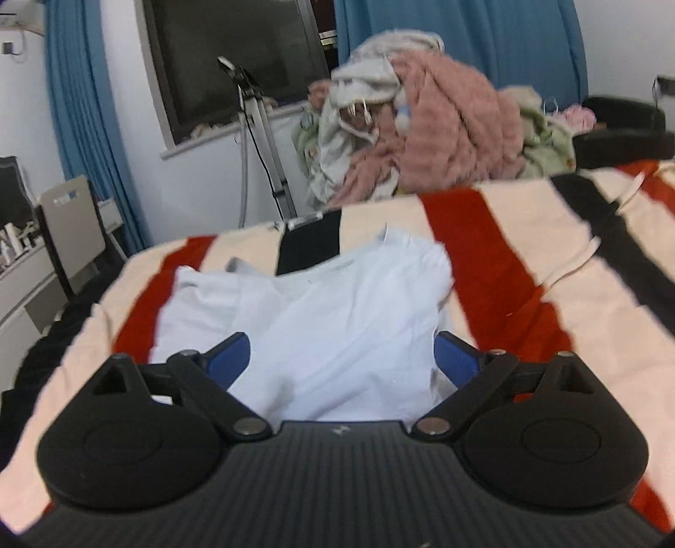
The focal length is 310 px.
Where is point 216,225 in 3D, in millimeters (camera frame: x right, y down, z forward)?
(-674, -200, 1569)

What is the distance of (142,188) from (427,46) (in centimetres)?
158.0

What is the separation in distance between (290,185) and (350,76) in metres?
0.583

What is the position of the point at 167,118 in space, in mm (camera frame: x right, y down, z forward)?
(-941, -776, 1360)

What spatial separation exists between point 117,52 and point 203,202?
1088mm

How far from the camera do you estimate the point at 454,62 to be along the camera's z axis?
879mm

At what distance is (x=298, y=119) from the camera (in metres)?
1.287

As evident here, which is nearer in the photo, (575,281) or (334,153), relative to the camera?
(575,281)

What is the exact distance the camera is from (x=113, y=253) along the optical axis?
1.153 m

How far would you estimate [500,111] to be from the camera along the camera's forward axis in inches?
32.72

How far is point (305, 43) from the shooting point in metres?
1.271

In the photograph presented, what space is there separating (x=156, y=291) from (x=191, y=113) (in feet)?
4.682

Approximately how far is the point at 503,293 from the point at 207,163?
1.538 metres

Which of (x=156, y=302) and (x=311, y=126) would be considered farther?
(x=311, y=126)

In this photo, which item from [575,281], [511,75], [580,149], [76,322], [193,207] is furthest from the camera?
[193,207]

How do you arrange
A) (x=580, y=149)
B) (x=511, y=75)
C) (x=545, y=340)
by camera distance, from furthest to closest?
1. (x=511, y=75)
2. (x=580, y=149)
3. (x=545, y=340)

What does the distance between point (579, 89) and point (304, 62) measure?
4.960 ft

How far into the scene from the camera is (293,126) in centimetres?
128.7

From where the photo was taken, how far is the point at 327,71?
1338 mm

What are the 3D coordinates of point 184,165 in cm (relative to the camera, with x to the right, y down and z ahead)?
(-83.2, -51.0, 143.5)

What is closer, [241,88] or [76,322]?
[76,322]

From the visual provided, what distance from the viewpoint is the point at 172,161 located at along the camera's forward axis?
142.3cm

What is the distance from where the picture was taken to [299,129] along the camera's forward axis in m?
1.213
